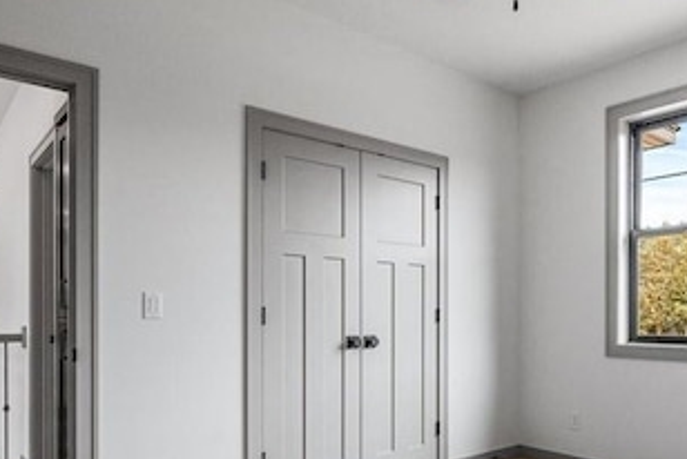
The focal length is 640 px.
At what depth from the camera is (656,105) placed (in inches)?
151

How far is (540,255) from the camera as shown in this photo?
4.50 meters

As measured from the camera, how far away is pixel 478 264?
14.6ft

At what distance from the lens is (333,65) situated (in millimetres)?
3812

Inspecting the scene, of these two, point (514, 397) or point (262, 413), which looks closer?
point (262, 413)

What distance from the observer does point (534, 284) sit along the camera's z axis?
453 centimetres

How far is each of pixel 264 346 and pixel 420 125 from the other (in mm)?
1762

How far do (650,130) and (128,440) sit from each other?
3.50 metres

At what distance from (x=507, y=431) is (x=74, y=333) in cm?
298

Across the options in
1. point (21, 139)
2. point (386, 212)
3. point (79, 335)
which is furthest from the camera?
point (21, 139)

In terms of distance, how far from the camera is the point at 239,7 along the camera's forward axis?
3.48 m

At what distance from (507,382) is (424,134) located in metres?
1.86

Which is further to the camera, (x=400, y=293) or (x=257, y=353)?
(x=400, y=293)

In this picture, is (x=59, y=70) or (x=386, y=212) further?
(x=386, y=212)

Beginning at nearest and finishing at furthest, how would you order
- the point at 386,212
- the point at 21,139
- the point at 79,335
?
the point at 79,335
the point at 386,212
the point at 21,139

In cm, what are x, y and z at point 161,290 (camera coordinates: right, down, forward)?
(-79, 30, 307)

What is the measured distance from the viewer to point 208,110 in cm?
333

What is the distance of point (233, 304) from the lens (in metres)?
3.27

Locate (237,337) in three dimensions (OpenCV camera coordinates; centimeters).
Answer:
(-50, 55, 327)

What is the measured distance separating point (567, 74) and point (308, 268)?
7.43ft

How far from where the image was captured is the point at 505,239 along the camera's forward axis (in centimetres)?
462

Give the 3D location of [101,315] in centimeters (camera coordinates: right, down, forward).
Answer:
(-100, 38, 290)

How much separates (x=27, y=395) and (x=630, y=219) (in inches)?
162
